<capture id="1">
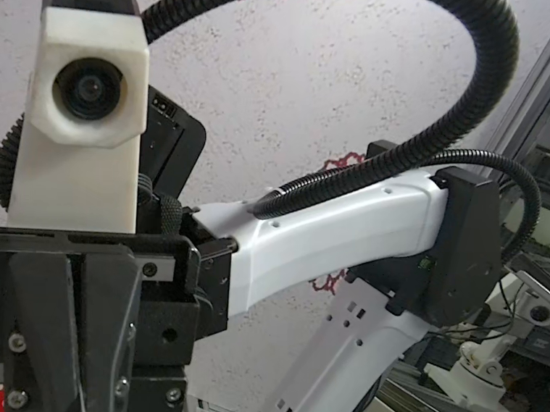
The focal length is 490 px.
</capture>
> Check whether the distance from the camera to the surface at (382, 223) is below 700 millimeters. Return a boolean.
True
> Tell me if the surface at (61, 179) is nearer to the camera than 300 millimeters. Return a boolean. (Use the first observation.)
True
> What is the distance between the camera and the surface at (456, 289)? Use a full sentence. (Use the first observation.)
The camera is separated from the surface at (456, 289) by 419 millimeters.
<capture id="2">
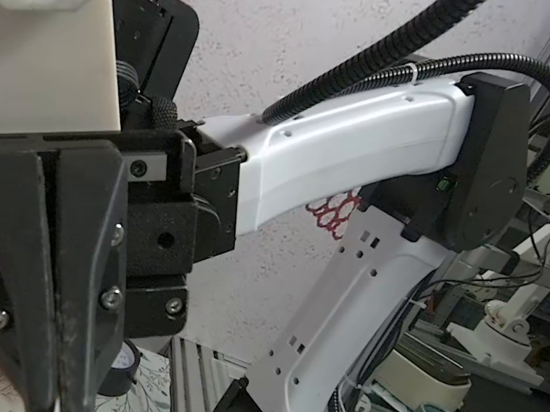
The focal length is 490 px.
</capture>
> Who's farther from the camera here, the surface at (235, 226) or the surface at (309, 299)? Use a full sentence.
Depth comparison of the surface at (235, 226) and the surface at (309, 299): the farther is the surface at (309, 299).
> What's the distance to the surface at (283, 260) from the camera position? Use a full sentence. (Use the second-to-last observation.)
The image puts the surface at (283, 260) at a depth of 317 millimeters.
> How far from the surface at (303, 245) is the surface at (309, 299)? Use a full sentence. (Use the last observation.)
The distance of the surface at (309, 299) from the surface at (303, 245) is about 347 millimeters.
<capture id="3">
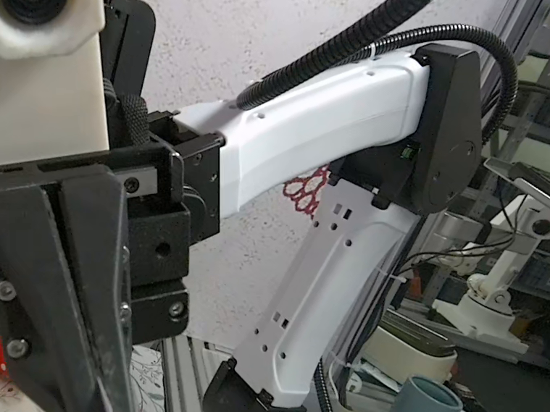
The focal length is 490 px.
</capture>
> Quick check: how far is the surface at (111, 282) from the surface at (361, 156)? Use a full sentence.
The surface at (111, 282) and the surface at (361, 156) sit about 310 millimeters from each other.
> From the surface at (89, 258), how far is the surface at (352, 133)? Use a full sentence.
Between the surface at (89, 258) and the surface at (352, 133), the distance is 252 millimeters.
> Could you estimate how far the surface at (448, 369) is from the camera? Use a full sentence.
The surface at (448, 369) has a depth from the camera of 962 millimeters.
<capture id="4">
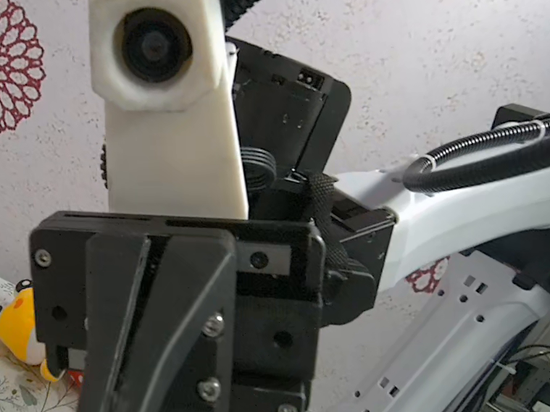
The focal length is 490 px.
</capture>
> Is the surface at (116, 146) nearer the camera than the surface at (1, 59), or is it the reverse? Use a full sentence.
In this photo, of the surface at (116, 146) and the surface at (1, 59), the one closer to the camera is the surface at (116, 146).
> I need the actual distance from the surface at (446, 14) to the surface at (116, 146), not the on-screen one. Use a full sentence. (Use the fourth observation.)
The straight-line distance between the surface at (446, 14) and the surface at (116, 146) is 647 millimeters.
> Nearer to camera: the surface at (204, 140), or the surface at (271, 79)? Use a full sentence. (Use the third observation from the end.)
Weighing the surface at (204, 140) against the surface at (271, 79) for camera distance, the nearer is the surface at (204, 140).
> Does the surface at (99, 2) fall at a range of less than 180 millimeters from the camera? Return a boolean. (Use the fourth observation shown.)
True
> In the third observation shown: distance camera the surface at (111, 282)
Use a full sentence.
The depth of the surface at (111, 282) is 123 millimeters.
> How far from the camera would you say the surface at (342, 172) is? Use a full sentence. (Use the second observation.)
The distance between the lens and the surface at (342, 172) is 325 millimeters.
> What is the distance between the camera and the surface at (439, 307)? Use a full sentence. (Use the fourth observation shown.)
The distance between the camera and the surface at (439, 307) comes out to 447 millimeters.
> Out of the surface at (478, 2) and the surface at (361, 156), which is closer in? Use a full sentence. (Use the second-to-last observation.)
For the surface at (478, 2) versus the surface at (361, 156), closer to the camera is the surface at (361, 156).
